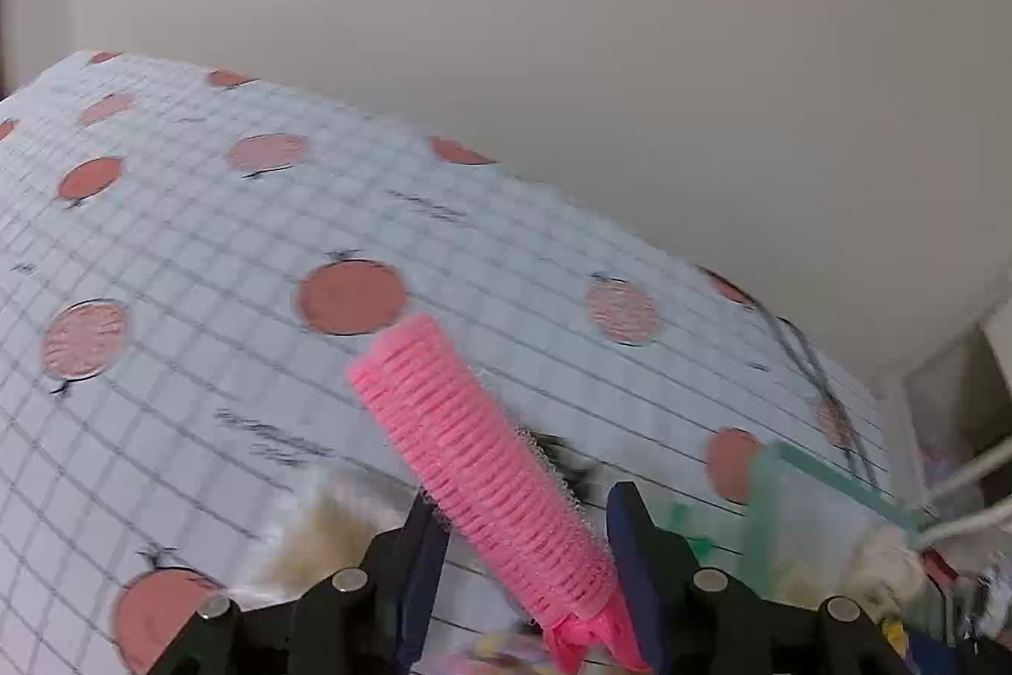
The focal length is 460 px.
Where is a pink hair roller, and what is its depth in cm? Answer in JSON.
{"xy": [470, 458], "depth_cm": 10.1}
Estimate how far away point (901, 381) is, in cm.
49.8
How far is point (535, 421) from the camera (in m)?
0.270
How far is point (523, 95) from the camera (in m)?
0.407
